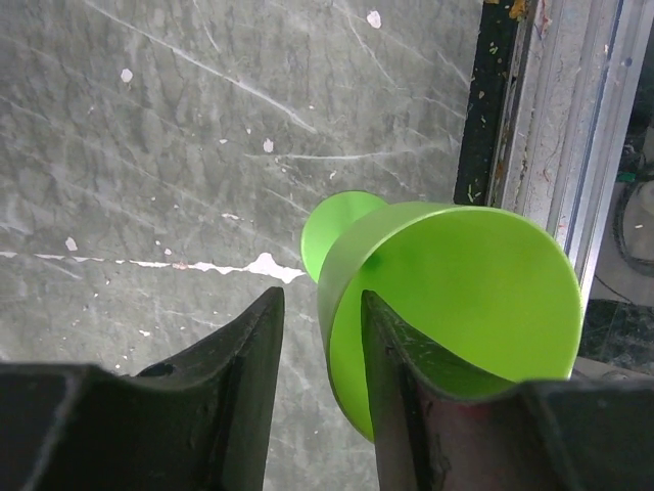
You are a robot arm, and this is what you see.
Prompt: Which sits closer to the camera, pixel (532,346) or pixel (280,217), in this frame?
Response: pixel (532,346)

Prompt: Along the viewing direction, how far away is pixel (292,400)?
Response: 29.7 cm

Prompt: What's the camera depth reading for pixel (313,86)?
Response: 25.9 cm

Prompt: Where along the depth axis is pixel (233,159), counting from the camera?
Response: 26.0 cm

Prompt: Is distance camera to pixel (185,242) smaller than 60 cm?
Response: yes

Prompt: Checking: how far is pixel (532,346) from pixel (313,86)?
Response: 20.0 cm

Prompt: Work out how far pixel (378,43) is from the camera's viewpoint.
Response: 26.0 cm

